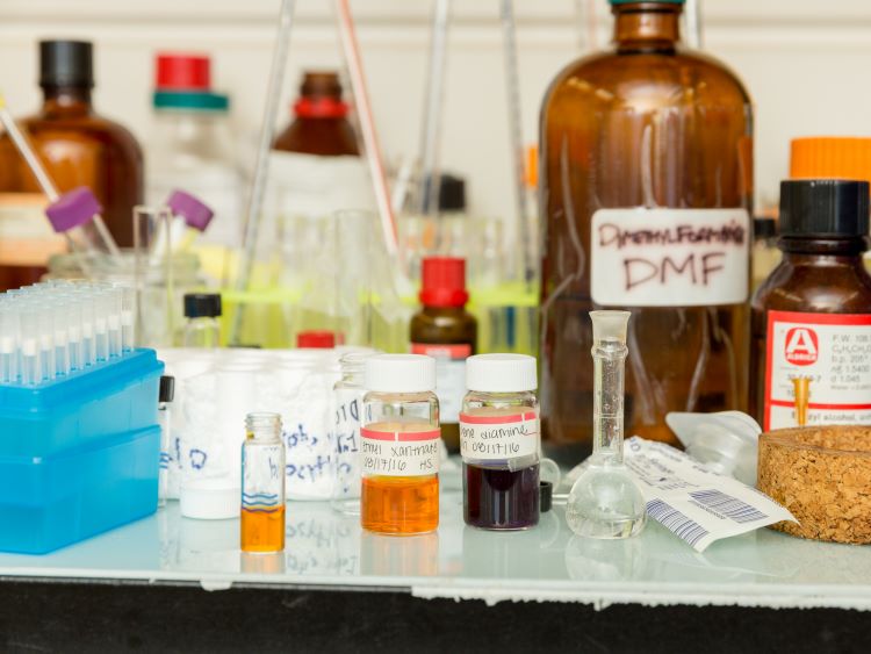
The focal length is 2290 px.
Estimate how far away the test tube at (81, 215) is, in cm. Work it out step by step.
Opposite edges: (84, 187), (112, 254)
Real span ≈ 3.0 cm
Apparent span = √((112 − 84)² + (254 − 187)²) = 73 px
Depth = focal length × real span ÷ apparent span = 2290 × 3.0 ÷ 73 = 94.1 cm
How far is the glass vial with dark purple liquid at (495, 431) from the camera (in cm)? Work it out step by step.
Opposite edges: (499, 354), (499, 530)
Real span ≈ 6.1 cm
Apparent span = 530 − 354 = 176 px
Depth = focal length × real span ÷ apparent span = 2290 × 6.1 ÷ 176 = 79.4 cm
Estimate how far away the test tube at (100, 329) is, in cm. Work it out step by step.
Opposite edges: (99, 287), (102, 361)
Real span ≈ 2.6 cm
Apparent span = √((102 − 99)² + (361 − 287)²) = 74 px
Depth = focal length × real span ÷ apparent span = 2290 × 2.6 ÷ 74 = 80.5 cm
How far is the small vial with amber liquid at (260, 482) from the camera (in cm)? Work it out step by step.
Opposite edges: (262, 412), (262, 553)
Real span ≈ 4.7 cm
Apparent span = 553 − 412 = 141 px
Depth = focal length × real span ÷ apparent span = 2290 × 4.7 ÷ 141 = 76.3 cm
